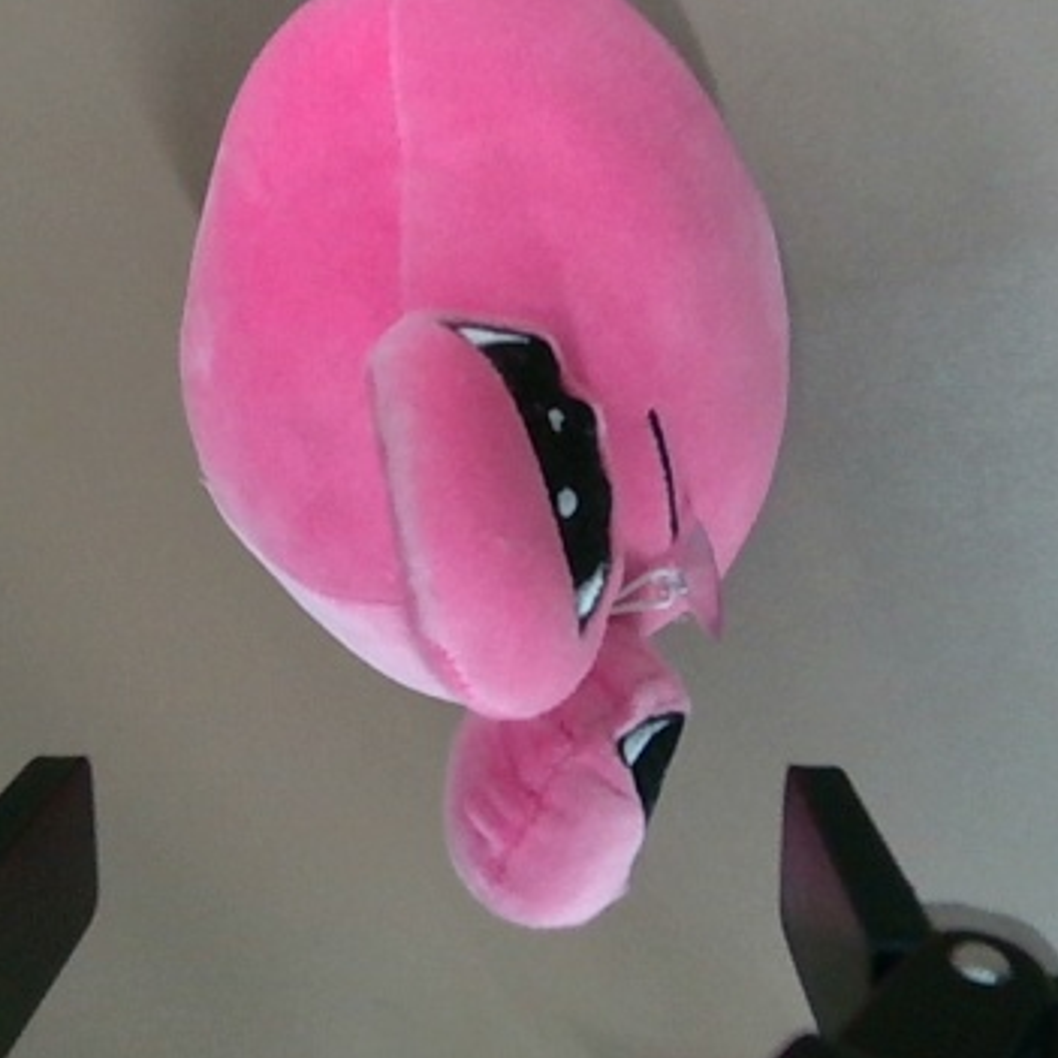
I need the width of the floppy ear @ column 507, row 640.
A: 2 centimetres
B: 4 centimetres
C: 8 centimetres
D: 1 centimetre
A
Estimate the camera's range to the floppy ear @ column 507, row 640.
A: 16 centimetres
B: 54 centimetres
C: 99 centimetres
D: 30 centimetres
A
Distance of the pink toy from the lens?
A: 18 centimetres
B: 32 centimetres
A
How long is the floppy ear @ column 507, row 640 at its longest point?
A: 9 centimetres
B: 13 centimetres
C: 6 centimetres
C
